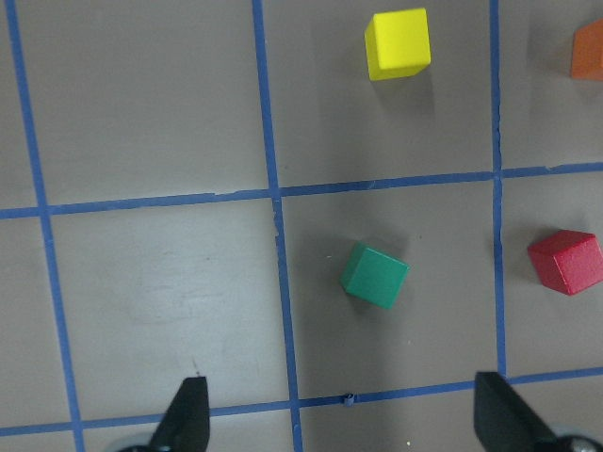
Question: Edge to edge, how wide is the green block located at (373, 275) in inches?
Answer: 2.3

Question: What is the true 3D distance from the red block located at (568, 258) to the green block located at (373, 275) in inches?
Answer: 8.0

